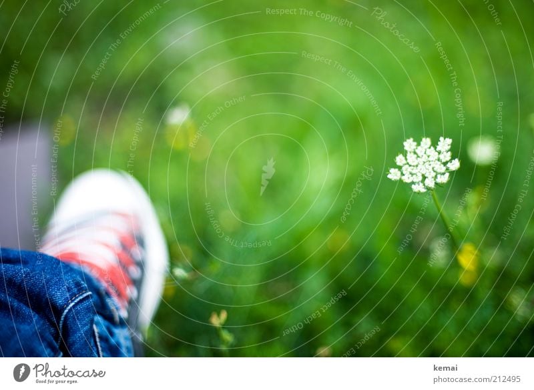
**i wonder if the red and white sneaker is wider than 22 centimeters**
No.

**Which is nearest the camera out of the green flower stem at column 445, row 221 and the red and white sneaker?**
The green flower stem.

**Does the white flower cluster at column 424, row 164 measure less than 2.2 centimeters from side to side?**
No.

